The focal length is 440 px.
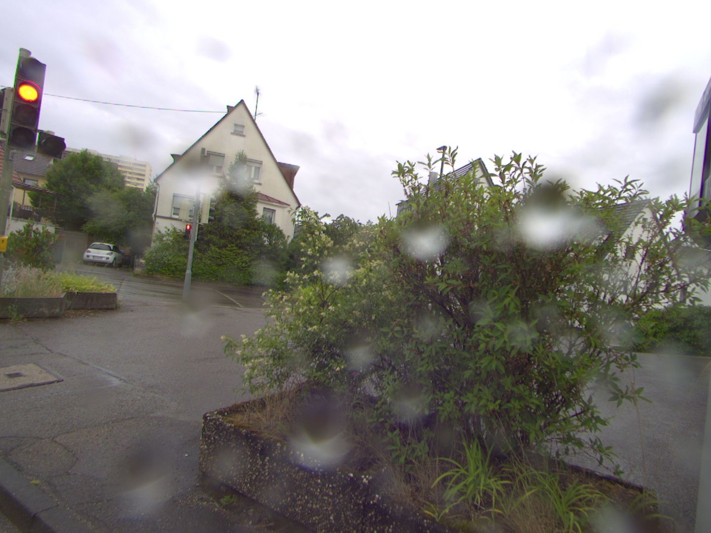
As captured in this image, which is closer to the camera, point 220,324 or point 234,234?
point 220,324

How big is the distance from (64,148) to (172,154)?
88.7ft

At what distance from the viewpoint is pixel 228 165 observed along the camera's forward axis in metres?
27.7

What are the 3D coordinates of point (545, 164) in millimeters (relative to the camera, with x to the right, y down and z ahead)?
(925, -476, 2099)

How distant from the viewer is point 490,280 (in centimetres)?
227

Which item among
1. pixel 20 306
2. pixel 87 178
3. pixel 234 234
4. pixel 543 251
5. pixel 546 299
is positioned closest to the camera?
pixel 543 251

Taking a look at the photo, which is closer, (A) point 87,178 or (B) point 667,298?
(B) point 667,298

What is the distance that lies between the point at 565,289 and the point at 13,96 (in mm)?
6550

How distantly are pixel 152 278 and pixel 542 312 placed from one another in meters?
24.7

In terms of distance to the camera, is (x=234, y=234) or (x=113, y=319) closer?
(x=113, y=319)

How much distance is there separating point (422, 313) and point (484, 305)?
516 millimetres

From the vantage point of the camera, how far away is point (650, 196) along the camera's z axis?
242cm

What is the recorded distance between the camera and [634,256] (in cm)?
241

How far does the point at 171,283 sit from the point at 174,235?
2.95 metres

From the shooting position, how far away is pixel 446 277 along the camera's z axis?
90.8 inches

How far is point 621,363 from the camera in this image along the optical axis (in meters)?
2.02

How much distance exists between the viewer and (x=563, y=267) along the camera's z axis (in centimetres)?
198

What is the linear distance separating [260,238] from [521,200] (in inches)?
948

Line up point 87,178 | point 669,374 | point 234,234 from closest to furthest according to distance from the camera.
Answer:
point 669,374 < point 234,234 < point 87,178

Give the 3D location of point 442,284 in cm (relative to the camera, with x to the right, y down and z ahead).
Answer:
(43, 8, 212)

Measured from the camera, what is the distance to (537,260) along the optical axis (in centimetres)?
201

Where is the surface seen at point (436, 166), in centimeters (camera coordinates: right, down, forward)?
(47, -55, 251)

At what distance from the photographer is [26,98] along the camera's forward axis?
560 cm
